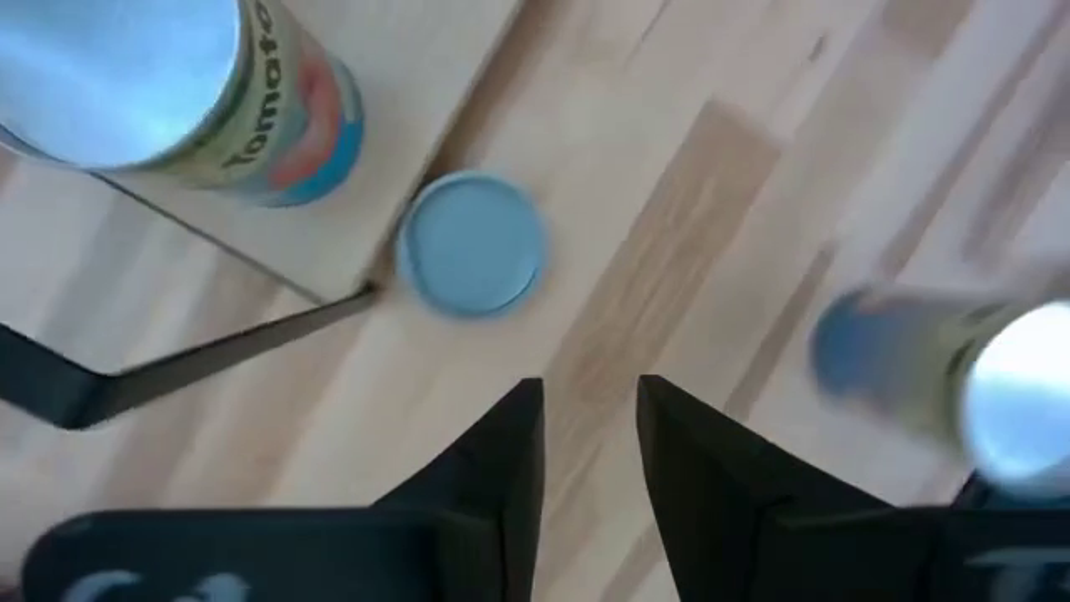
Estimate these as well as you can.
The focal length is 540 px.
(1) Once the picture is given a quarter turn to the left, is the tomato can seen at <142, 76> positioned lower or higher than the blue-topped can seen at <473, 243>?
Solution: lower
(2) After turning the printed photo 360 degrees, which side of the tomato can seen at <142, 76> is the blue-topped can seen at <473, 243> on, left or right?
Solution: right
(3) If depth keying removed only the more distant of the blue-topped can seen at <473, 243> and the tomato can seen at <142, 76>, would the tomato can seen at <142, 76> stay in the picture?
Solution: yes
